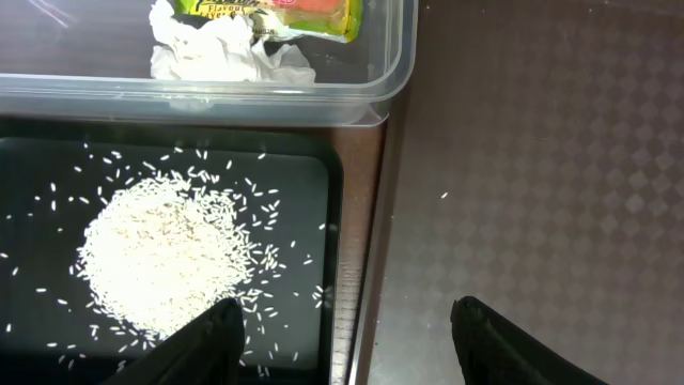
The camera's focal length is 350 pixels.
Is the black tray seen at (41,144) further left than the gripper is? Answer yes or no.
yes

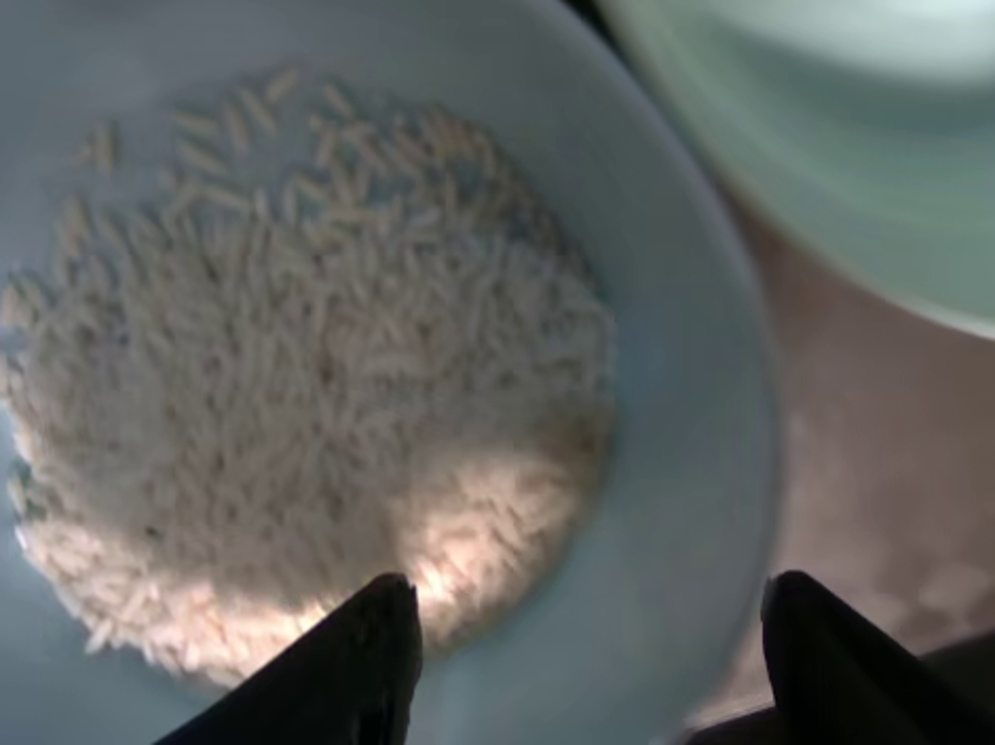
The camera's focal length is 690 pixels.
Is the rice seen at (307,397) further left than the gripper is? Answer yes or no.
yes

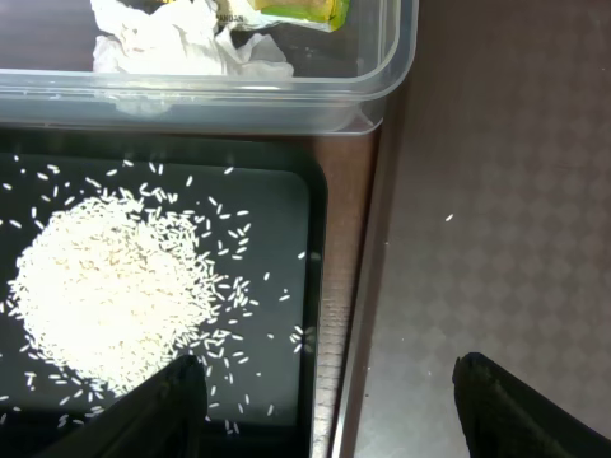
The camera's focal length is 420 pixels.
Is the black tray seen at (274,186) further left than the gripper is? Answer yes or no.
yes

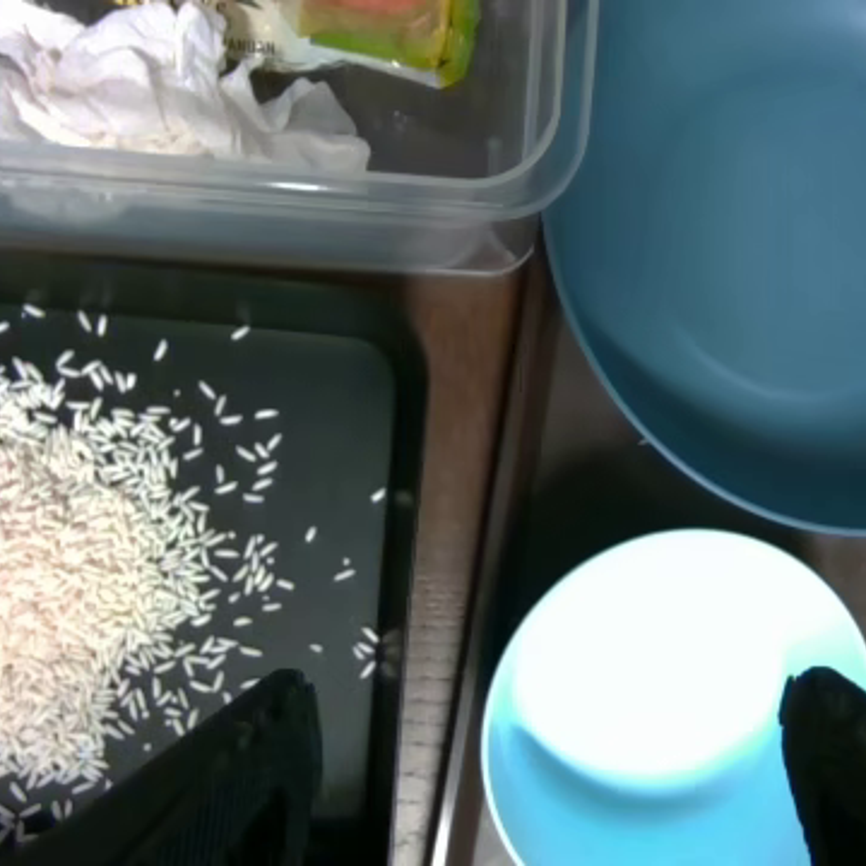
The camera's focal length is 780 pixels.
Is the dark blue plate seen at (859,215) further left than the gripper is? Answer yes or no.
no

